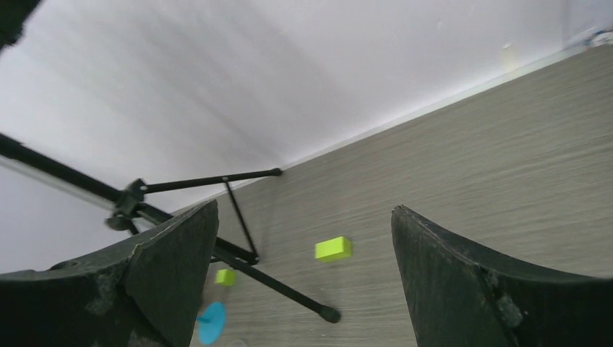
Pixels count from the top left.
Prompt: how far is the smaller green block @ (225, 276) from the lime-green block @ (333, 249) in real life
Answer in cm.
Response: 25.3 centimeters

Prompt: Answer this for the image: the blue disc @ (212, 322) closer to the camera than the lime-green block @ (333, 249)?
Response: no

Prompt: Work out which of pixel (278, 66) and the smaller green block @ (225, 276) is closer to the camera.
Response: pixel (278, 66)

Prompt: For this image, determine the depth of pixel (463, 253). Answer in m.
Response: 0.087 meters

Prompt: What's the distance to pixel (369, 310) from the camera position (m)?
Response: 0.410 meters

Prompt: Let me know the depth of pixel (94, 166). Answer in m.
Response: 0.807 meters

